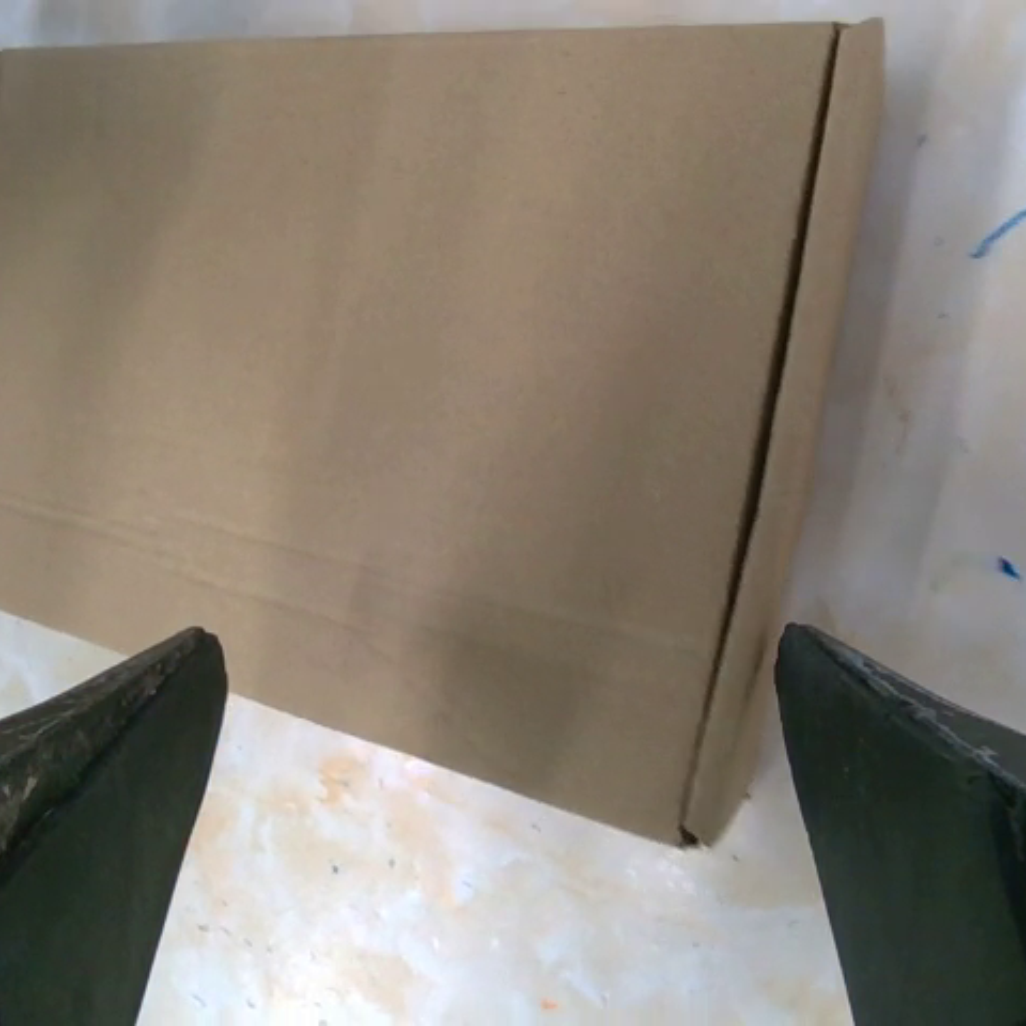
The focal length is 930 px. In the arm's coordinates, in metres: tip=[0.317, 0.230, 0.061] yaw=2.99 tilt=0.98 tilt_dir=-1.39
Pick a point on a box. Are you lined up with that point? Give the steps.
Box: pixel (400, 300)
Spot straight below the gripper: (528, 640)
Offset right in the image ≈ -0.023 m
Offset up in the image ≈ 0.060 m
Image right, in the arm's axes = (cos(yaw), sin(yaw)) = (cos(2.99), sin(2.99)) = (-0.989, 0.151)
Image up, in the arm's axes = (-sin(yaw), cos(yaw)) = (-0.151, -0.989)
Move = offset right * image right + offset up * image up = -0.023 * (-0.989, 0.151) + 0.060 * (-0.151, -0.989) = (0.014, -0.063) m
New position = tip + move = (0.317, 0.230) + (0.014, -0.063) = (0.331, 0.167) m
Length of the move = sqrt(0.014^2 + (-0.063)^2) = 0.065 m
Lined up (within 0.02 m)? 0.065 >= 0.02, so no
